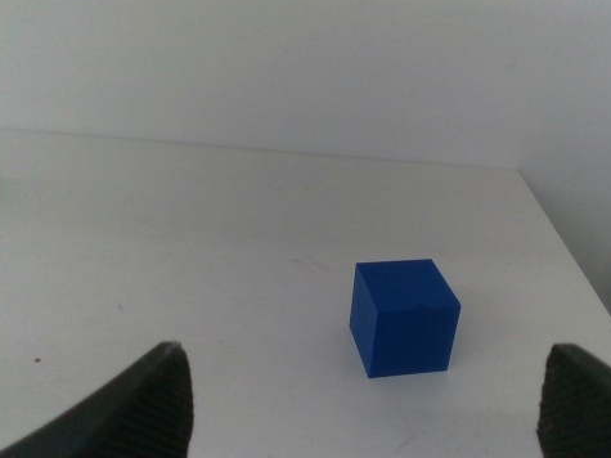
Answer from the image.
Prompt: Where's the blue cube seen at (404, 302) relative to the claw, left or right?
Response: Right.

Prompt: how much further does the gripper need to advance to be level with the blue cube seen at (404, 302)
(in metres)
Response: About 0.196 m.

